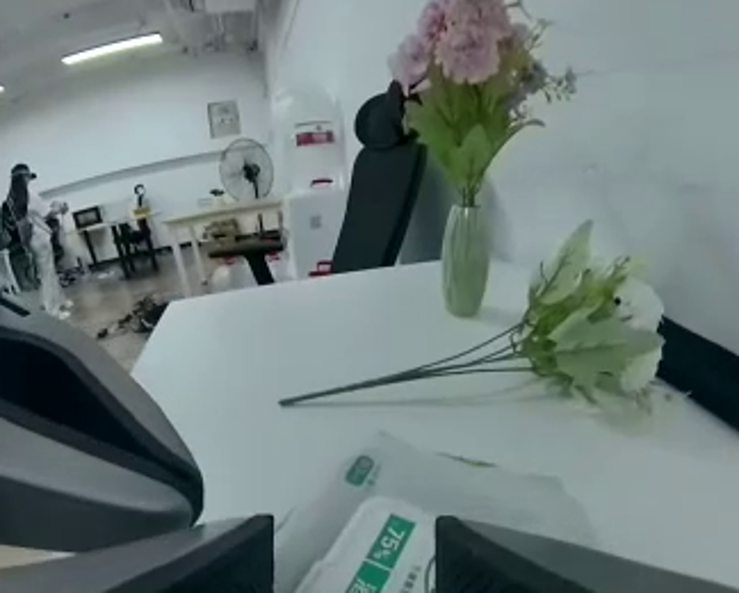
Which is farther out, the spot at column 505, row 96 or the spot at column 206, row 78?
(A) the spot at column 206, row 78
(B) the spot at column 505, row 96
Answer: A
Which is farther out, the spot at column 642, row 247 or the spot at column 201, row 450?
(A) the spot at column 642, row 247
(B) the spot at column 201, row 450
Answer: A
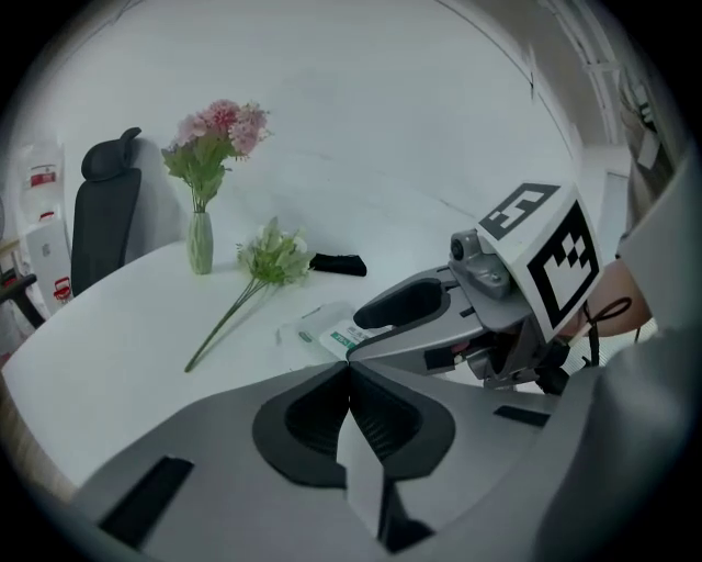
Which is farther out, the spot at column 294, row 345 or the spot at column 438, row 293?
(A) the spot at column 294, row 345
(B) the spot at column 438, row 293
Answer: A
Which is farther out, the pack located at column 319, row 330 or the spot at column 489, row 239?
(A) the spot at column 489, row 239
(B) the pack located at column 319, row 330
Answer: B
